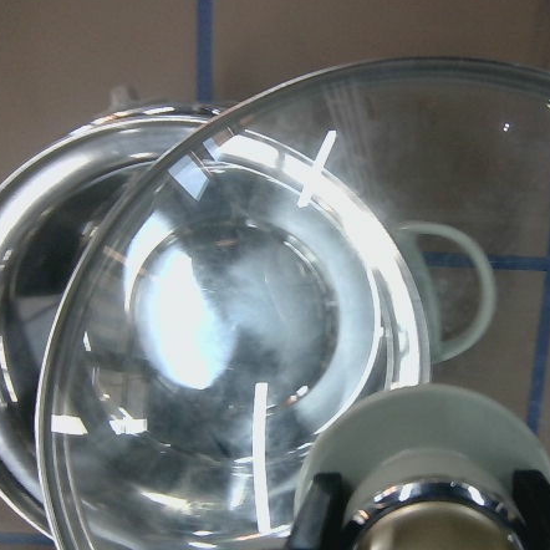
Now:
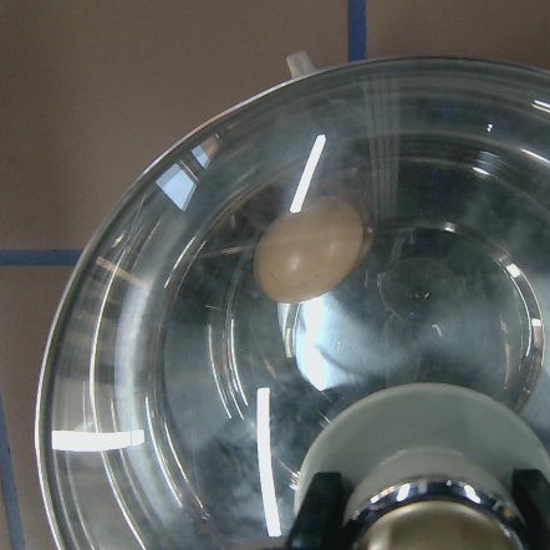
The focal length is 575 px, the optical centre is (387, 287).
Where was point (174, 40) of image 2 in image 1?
[77, 67]
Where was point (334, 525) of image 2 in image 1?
on the gripper
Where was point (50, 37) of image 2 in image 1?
out of view
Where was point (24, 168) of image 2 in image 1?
out of view
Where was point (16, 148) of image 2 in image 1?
out of view
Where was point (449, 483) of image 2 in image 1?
moved
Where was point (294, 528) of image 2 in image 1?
on the gripper
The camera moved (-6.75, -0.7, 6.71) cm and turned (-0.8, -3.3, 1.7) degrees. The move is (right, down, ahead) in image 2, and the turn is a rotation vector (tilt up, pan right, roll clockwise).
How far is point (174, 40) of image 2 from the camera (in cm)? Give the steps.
Match in image 1: (77, 67)
Lens distortion: small
Without the rotation = (77, 67) rotated by (0.8, 3.3, -1.7) degrees = (111, 73)
Shift in x = 111 − 174 = -63 px
Pixels from centre = 111 − 387 = -276 px
Depth = (focal length × move right − pixels from centre × move ahead) ÷ shift = (575 × (-6.75) − (-276) × 6.71) ÷ (-63) = (-3881.25 − (-1851.96)) ÷ (-63) = -2029.29 ÷ (-63) = 32.2 cm
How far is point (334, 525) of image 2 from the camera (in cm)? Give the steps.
Match in image 1: it moves with the camera, so can't triangulate
Depth by eye ≈ 13.3 cm
